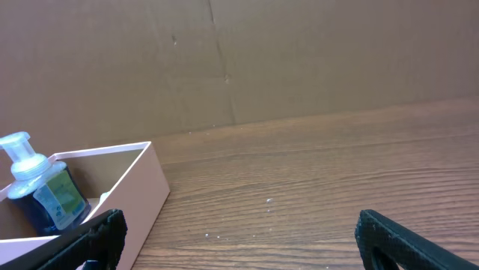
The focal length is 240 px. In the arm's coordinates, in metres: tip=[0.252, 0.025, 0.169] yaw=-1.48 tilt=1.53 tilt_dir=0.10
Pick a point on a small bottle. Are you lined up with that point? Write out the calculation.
Small bottle: pixel (43, 192)
Where the gripper would land, going straight down: below the picture
Offset right in the picture: about -0.303 m
Offset up in the picture: about 0.199 m
Picture right, in the arm's axes = (cos(yaw), sin(yaw)) = (cos(-1.48), sin(-1.48)) = (0.091, -0.996)
Picture up, in the arm's axes = (-sin(yaw), cos(yaw)) = (0.996, 0.091)
Move = offset right * picture right + offset up * picture up = -0.303 * (0.091, -0.996) + 0.199 * (0.996, 0.091) = (0.171, 0.320) m
New position = tip + move = (0.252, 0.025) + (0.171, 0.320) = (0.423, 0.345) m
Length of the move = sqrt(0.171^2 + 0.320^2) = 0.363 m
Lined up (within 0.02 m)? 0.363 >= 0.02, so no
